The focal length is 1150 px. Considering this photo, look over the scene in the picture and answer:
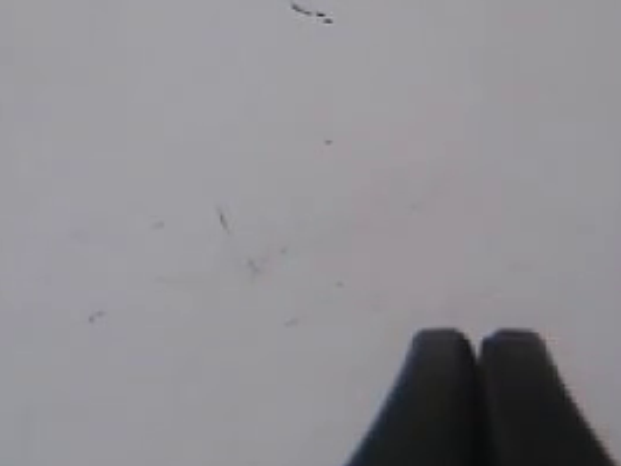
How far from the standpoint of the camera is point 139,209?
0.283m

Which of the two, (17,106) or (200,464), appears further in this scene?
(17,106)

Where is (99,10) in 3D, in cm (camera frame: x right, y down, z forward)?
(-5.9, -6.2, 32.8)

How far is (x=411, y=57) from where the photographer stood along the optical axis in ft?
0.974

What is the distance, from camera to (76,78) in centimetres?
31.3

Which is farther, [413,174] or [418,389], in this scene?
[413,174]

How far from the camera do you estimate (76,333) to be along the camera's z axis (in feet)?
0.869

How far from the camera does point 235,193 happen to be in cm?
28.0

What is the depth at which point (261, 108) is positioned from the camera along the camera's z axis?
295 mm

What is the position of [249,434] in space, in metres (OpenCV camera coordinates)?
(-0.012, 0.040, 0.242)

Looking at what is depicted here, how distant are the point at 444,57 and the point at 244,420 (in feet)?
0.354

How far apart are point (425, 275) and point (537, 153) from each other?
43mm

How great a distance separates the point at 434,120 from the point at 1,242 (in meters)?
0.106

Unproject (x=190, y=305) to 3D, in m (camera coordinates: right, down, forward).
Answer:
(-0.026, 0.016, 0.263)

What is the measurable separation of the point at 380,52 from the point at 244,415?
0.344 feet

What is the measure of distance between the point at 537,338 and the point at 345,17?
0.369ft

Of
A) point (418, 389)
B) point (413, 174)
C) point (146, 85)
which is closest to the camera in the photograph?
point (418, 389)

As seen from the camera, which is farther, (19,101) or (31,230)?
(19,101)

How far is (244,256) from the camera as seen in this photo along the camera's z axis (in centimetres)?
26.9

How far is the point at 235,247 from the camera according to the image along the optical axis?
27.1 cm

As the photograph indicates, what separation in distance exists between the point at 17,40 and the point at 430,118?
119 mm

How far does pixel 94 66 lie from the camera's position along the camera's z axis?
315 millimetres

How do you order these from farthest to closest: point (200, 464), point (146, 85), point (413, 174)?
point (146, 85) > point (413, 174) > point (200, 464)
